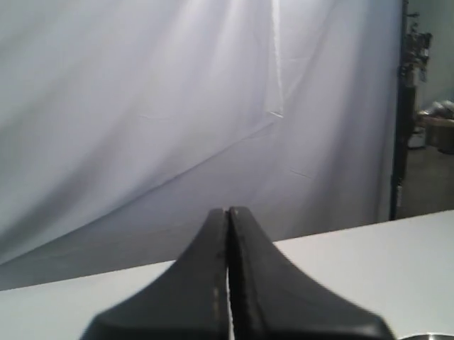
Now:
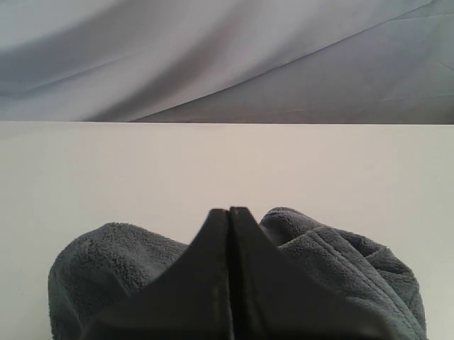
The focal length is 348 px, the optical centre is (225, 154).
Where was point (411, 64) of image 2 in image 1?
[265, 172]
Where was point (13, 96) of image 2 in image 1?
out of view
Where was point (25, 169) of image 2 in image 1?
out of view
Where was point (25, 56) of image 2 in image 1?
out of view
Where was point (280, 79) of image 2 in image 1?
[157, 199]
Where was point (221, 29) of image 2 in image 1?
[92, 162]
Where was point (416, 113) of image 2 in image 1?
[278, 211]
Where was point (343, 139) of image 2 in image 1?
hidden
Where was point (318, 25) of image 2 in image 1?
[184, 149]
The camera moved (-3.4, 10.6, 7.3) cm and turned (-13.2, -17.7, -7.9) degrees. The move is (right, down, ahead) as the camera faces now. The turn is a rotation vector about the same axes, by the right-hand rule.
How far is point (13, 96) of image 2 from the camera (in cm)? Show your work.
Match in image 1: out of view, so can't triangulate
Estimated depth ≈ 112.0 cm
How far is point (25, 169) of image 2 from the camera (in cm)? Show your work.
Match in image 1: out of view, so can't triangulate
Estimated depth ≈ 55.6 cm
